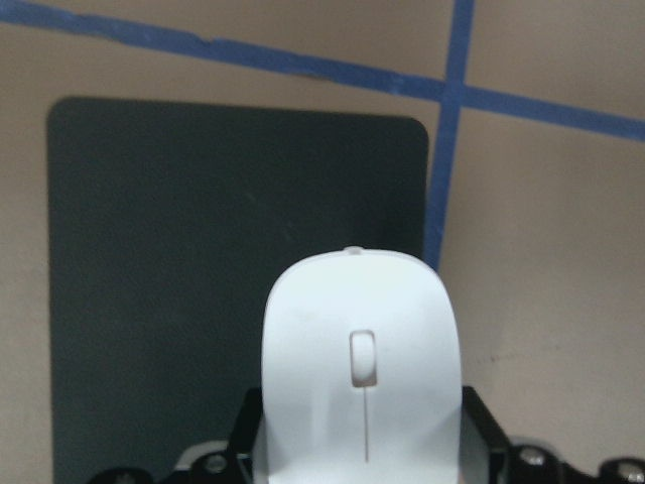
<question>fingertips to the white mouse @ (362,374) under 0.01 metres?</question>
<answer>no</answer>
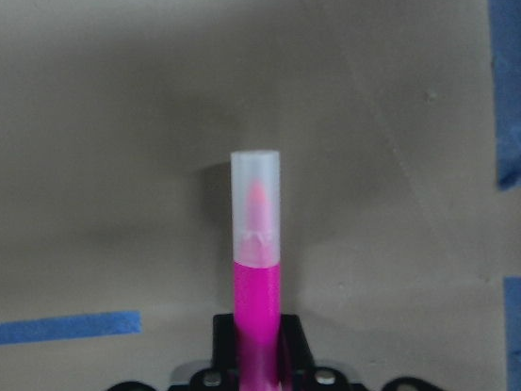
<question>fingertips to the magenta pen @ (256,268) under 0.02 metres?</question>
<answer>no</answer>
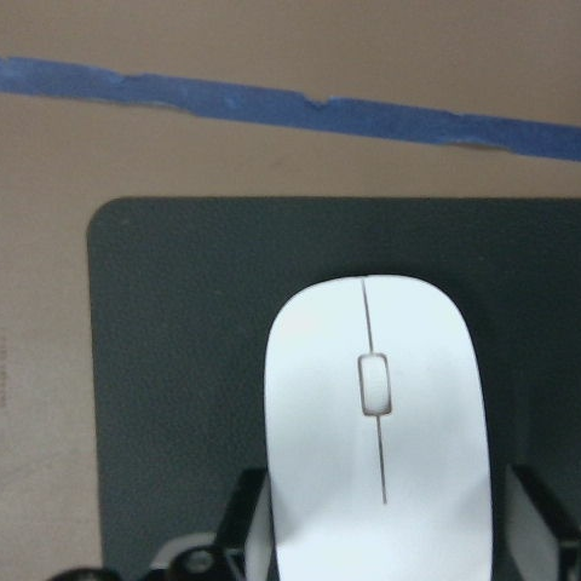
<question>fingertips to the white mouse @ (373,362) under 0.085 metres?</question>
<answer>yes</answer>
